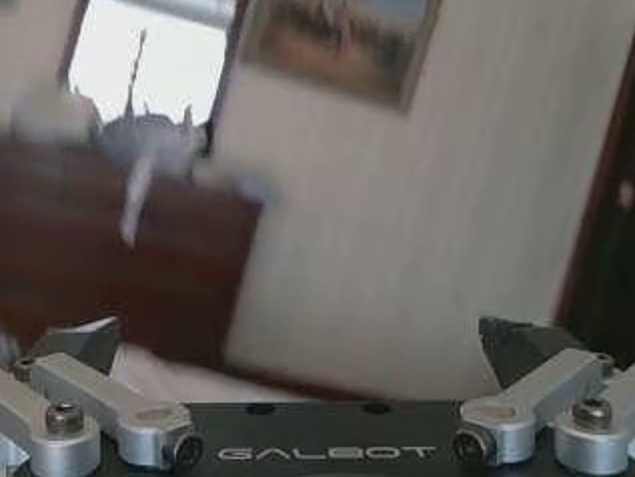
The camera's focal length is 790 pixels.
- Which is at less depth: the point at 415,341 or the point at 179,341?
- the point at 179,341
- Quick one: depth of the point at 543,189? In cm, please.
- around 384 cm
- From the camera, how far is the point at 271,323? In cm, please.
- around 367 cm
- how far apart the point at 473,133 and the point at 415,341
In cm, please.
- around 102 cm
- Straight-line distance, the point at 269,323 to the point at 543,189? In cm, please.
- around 145 cm
